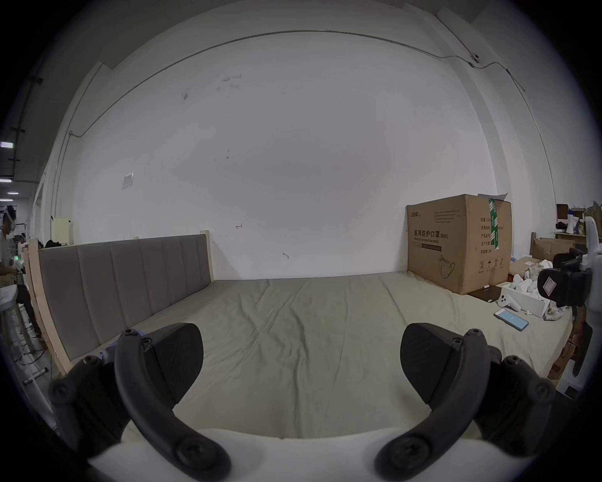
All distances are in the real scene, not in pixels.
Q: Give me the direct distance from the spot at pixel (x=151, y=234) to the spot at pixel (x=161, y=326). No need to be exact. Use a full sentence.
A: The distance separating the spot at pixel (x=151, y=234) and the spot at pixel (x=161, y=326) is roughly 1.19 m.
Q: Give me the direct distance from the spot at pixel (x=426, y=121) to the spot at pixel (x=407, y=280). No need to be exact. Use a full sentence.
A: The distance separating the spot at pixel (x=426, y=121) and the spot at pixel (x=407, y=280) is roughly 1.44 m.
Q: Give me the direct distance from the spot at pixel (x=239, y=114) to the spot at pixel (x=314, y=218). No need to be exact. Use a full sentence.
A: The distance separating the spot at pixel (x=239, y=114) and the spot at pixel (x=314, y=218) is roughly 1.10 m.
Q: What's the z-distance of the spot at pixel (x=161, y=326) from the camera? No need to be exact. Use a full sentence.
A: From the viewpoint of this photo, the spot at pixel (x=161, y=326) is 0.52 m away.
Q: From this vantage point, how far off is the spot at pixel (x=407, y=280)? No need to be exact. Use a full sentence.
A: Measured from the camera, the spot at pixel (x=407, y=280) is 0.99 m away.
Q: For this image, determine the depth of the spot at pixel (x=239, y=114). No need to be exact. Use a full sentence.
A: The z-distance from the camera to the spot at pixel (x=239, y=114) is 1.20 m.
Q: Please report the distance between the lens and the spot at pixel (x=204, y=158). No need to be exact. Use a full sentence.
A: The camera sees the spot at pixel (x=204, y=158) at a depth of 1.23 m.
